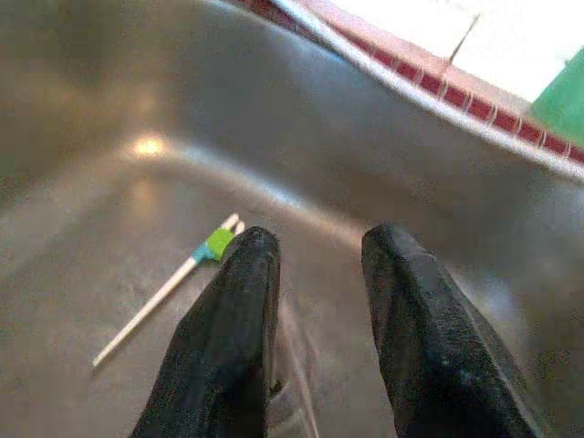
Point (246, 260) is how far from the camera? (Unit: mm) Estimated at 76 millimetres.
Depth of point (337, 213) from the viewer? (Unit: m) I'd say 0.329 metres.
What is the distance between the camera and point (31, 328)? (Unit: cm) That's 20.9 centimetres.
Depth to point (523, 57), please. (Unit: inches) 11.9 inches, roughly.
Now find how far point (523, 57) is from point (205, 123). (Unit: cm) Approximately 27.1 centimetres.
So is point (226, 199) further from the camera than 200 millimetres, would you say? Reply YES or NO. YES
